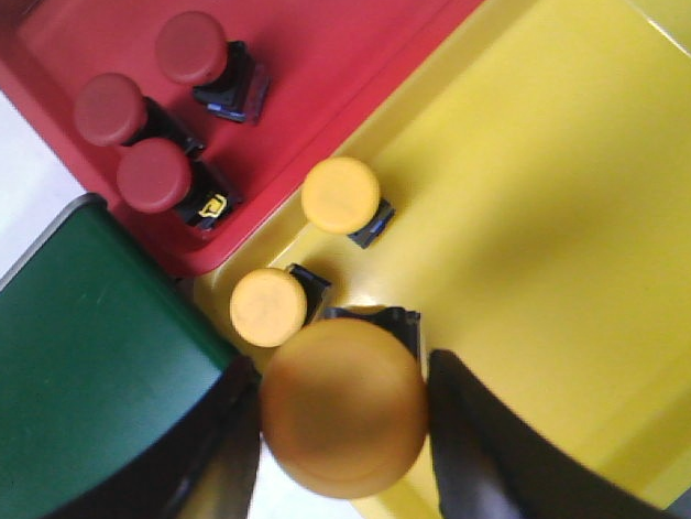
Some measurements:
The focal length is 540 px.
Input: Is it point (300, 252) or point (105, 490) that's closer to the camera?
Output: Point (105, 490)
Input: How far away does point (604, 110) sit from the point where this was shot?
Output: Around 12.2 in
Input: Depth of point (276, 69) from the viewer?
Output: Around 13.5 in
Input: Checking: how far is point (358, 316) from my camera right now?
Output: Around 5.8 in
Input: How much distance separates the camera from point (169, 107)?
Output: Around 13.8 in
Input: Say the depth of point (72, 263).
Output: Around 11.2 in
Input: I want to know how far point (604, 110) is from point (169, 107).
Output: Around 10.4 in
